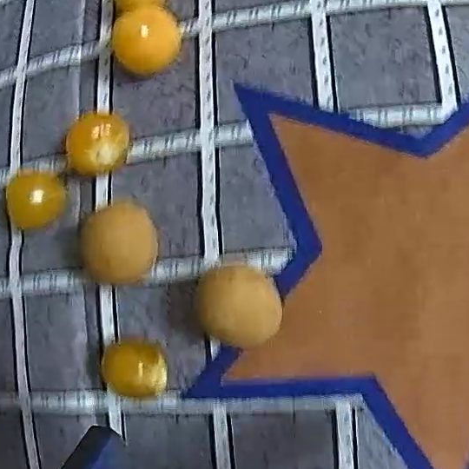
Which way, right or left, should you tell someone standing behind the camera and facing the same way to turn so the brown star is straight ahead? Right.
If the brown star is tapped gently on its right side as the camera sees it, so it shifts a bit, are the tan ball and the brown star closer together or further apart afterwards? Closer together.
